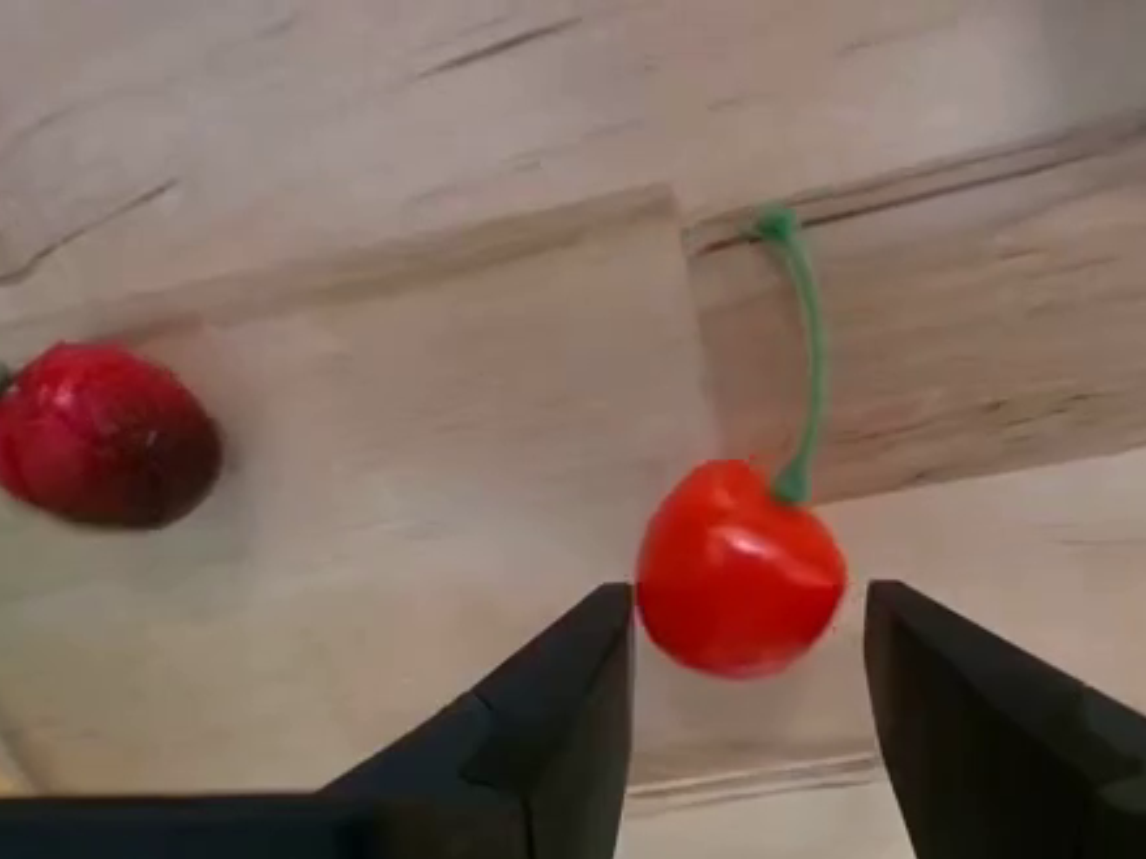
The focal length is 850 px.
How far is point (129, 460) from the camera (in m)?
0.096
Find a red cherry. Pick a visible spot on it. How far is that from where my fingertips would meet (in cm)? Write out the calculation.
Where the fingertips would meet: pixel (764, 615), depth ≈ 10.9 cm
Red cherry: pixel (745, 562), depth ≈ 9.9 cm
Forward = object depth - fingertip depth = 9.9 - 10.9 = -1.0 cm
Right of the fingertips ≈ -0.3 cm
Down from the fingertips ≈ -0.8 cm
Total distance = sqrt(forward^2 + right^2 + down^2) = sqrt((-1.0)^2 + (-0.3)^2 + (-0.8)^2) = 1.3 cm
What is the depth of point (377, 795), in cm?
5.7
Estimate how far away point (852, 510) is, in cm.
11.3
